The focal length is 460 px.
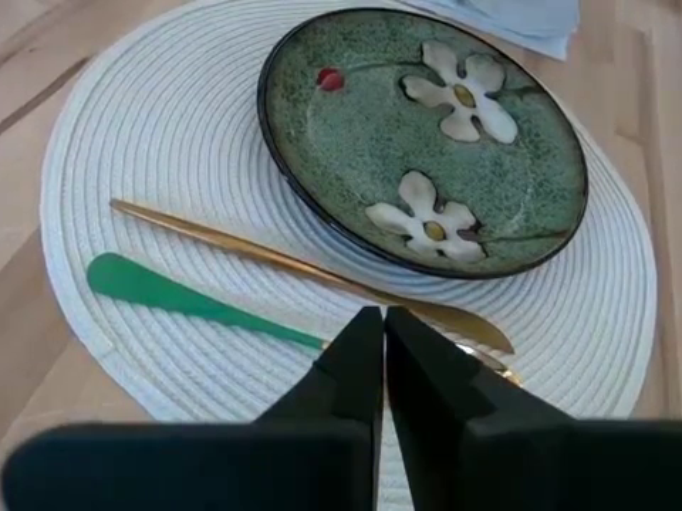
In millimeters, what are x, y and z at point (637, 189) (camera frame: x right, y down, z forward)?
(219, -49, 340)

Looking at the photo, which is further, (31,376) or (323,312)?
(323,312)

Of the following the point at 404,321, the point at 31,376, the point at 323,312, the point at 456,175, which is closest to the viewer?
the point at 404,321

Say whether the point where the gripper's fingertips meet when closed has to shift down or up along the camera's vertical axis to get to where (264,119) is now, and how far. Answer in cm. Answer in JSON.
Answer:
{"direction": "up", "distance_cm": 9.3}

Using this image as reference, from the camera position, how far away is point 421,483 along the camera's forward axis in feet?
0.249

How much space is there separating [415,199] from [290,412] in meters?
0.224

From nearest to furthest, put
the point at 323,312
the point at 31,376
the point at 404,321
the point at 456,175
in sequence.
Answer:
1. the point at 404,321
2. the point at 31,376
3. the point at 323,312
4. the point at 456,175

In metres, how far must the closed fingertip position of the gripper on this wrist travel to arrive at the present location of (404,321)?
0.014

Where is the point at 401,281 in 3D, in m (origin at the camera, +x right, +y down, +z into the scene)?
(0.032, 0.014, 0.246)

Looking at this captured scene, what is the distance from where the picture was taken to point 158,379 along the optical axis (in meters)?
0.193

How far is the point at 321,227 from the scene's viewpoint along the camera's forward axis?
0.249 m

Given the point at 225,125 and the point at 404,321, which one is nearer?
the point at 404,321

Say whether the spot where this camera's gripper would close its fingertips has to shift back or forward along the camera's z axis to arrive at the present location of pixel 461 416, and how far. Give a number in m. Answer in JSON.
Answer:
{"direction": "back", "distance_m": 0.049}

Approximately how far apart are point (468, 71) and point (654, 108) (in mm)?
196

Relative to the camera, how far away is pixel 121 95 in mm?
260

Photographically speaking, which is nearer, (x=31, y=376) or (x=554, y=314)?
(x=31, y=376)

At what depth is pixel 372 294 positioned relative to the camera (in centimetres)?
23.6

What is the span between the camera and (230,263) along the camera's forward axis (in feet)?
0.741

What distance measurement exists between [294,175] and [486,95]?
171 millimetres

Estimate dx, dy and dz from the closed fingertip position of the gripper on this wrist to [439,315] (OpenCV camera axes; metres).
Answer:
(0.042, 0.012, 0.131)

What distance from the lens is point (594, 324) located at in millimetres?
267

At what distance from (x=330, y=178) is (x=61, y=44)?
179 mm

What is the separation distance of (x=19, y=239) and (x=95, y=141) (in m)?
0.065

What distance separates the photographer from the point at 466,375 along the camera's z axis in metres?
0.072

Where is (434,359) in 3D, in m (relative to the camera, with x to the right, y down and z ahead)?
(0.016, 0.018, 0.077)

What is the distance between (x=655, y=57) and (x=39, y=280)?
0.550m

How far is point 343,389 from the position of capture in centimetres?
6.7
